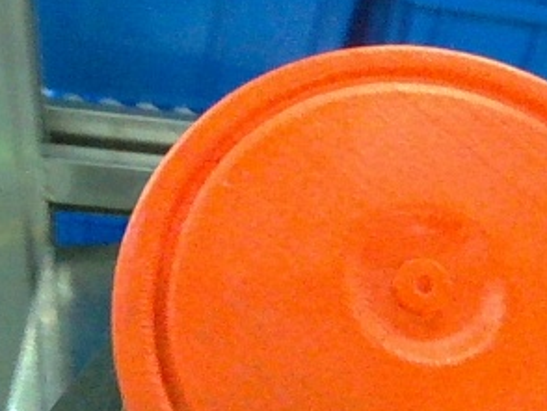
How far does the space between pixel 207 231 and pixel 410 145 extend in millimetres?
19

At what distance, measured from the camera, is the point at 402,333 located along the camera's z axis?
0.07m

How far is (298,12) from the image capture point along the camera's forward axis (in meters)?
0.71

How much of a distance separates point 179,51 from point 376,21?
0.20 m

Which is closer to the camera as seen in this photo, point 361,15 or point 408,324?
point 408,324

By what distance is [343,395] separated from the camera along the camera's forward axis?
2.55 inches

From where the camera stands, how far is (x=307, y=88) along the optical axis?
65 mm

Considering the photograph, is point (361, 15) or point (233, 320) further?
point (361, 15)

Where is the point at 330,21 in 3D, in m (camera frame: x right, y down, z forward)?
(0.055, -0.181, 0.723)

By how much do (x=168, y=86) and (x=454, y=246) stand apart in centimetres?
68.8

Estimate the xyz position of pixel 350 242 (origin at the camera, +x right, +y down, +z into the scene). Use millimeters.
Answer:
(6, 3, 64)

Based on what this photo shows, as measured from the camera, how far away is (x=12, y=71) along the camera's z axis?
55.6 cm

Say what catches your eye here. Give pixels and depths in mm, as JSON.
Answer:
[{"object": "orange capacitor", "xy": [428, 311], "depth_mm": 64}]

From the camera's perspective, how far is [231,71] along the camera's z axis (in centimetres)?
73.1

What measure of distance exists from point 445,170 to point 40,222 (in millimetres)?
601

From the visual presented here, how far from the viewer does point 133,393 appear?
65mm

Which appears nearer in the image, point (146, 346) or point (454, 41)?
point (146, 346)

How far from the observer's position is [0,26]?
53.6cm
